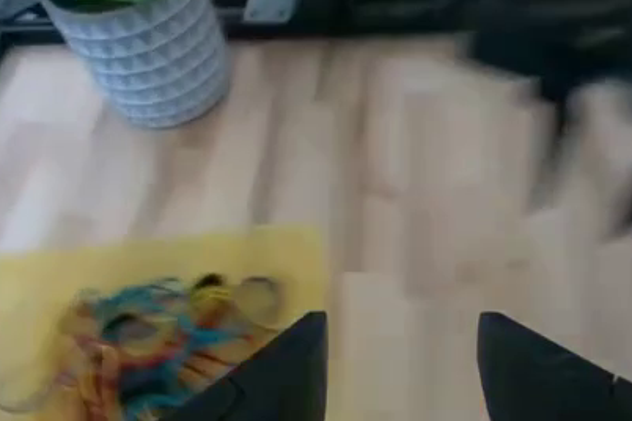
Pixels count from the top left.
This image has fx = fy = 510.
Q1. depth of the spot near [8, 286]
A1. roughly 0.419 meters

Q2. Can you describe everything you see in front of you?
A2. I see a light wooden surface with a yellow sheet at the lower left, holding a tangled pile of colorful loop-like bands. A pale, textured pot with some green in it stands at the upper left, and a blurry dark object is at the upper right. My two black gripper fingers show at the bottom, and the image is blurred.

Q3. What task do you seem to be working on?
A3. I seem to be moving in to pick up or sort the colorful, loop-like bands piled on a yellow sheet.

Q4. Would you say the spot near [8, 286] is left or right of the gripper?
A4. left

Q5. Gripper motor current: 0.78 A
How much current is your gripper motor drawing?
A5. My gripper motor is drawing 0.78 A.

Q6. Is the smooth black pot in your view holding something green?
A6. There is something green in the pot, but the pot is pale grey or white with a raised pattern, not smooth and black.

